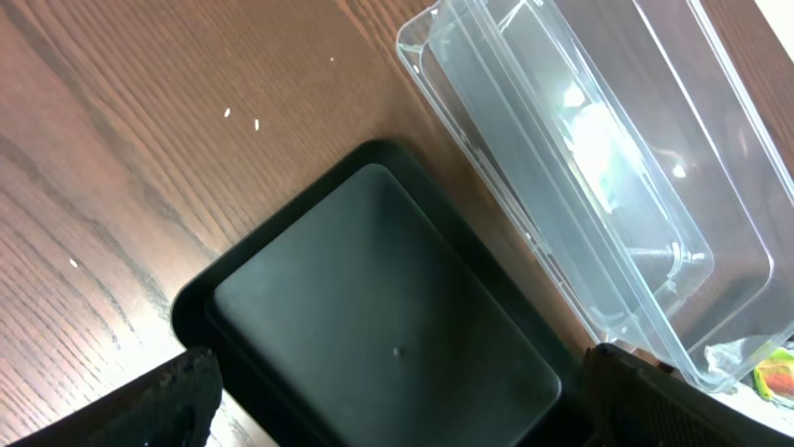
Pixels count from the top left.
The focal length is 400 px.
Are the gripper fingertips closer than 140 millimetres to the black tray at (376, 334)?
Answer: no
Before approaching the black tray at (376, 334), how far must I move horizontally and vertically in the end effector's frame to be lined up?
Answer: 17 millimetres to the left and 135 millimetres down
